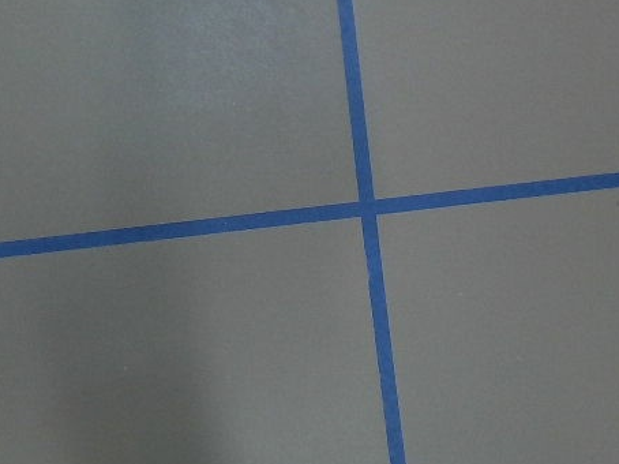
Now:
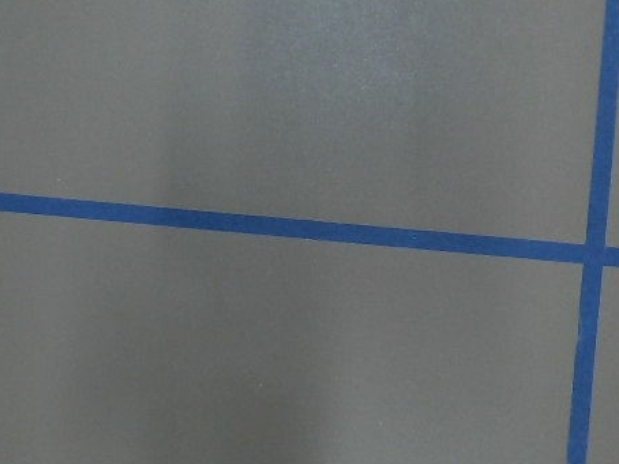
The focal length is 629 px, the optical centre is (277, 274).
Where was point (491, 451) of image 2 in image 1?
[320, 378]
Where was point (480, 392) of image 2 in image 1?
[303, 334]
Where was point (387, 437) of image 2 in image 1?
[238, 386]
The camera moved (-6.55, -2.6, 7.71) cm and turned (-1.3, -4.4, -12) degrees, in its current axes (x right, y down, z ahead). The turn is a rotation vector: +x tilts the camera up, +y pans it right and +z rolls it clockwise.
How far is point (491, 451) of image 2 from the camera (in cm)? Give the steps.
In image 1: (320, 378)
Lens distortion: small
Without the rotation = (320, 378) rotated by (1.3, 4.4, 12) degrees = (347, 376)
Disparity in x = 347 − 491 = -144 px
Pixels from centre = 347 − 277 = 70 px
Depth = (focal length × move right − pixels from centre × move ahead) ÷ disparity = (629 × (-6.55) − 70 × 7.71) ÷ (-144) = (-4119.95 − 539.7) ÷ (-144) = -4659.65 ÷ (-144) = 32.4 cm
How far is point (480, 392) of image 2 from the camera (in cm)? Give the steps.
In image 1: (303, 334)
Lens distortion: small
Without the rotation = (303, 334) rotated by (1.3, 4.4, 12) degrees = (340, 329)
Disparity in x = 340 − 480 = -140 px
Pixels from centre = 340 − 277 = 63 px
Depth = (focal length × move right − pixels from centre × move ahead) ÷ disparity = (629 × (-6.55) − 63 × 7.71) ÷ (-140) = (-4119.95 − 485.73) ÷ (-140) = -4605.68 ÷ (-140) = 32.9 cm
